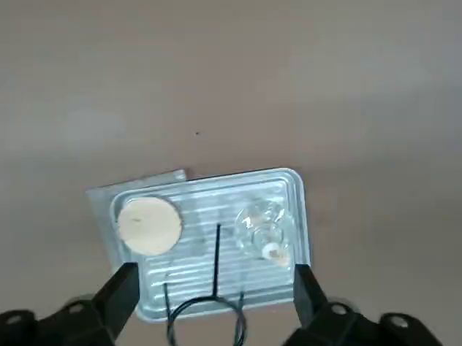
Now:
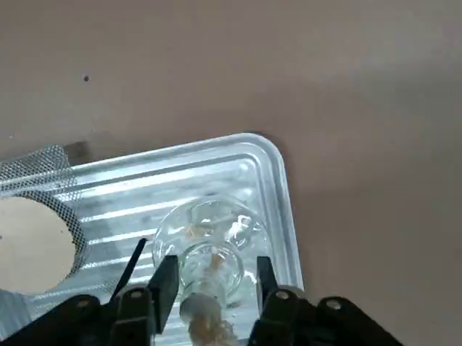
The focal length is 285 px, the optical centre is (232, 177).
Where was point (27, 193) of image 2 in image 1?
[153, 195]
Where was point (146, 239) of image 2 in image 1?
[220, 225]
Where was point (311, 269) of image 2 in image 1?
[312, 244]
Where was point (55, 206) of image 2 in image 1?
[169, 203]
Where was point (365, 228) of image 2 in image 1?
[342, 221]
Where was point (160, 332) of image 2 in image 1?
on the gripper
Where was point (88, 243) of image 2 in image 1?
[185, 225]
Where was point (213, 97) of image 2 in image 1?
[264, 147]
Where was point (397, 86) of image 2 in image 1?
[361, 145]
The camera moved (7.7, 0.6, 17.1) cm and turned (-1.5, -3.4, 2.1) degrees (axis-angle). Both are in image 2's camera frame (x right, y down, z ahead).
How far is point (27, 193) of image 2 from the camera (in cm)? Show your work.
In image 1: (153, 195)
Lens distortion: small
Corrected for the turn = (153, 195) rotated by (1.5, 3.4, -2.1) degrees = (172, 190)
Shift in x = 172 − 27 = 145 px
Pixels from centre = 172 − 232 = -60 px
Depth = (focal length × move right − pixels from centre × move ahead) / shift = (285 × 7.7 − (-60) × 17.1) / 145 = (2194.5 − (-1026)) / 145 = 3220.5 / 145 = 22.2 cm
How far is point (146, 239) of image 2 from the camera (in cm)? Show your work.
In image 1: (220, 225)
Lens distortion: small
Corrected for the turn = (220, 225) rotated by (1.5, 3.4, -2.1) degrees = (239, 217)
Shift in x = 239 − 146 = 93 px
Pixels from centre = 239 − 232 = 7 px
Depth = (focal length × move right − pixels from centre × move ahead) / shift = (285 × 7.7 − 7 × 17.1) / 93 = (2194.5 − 119.7) / 93 = 2074.8 / 93 = 22.3 cm
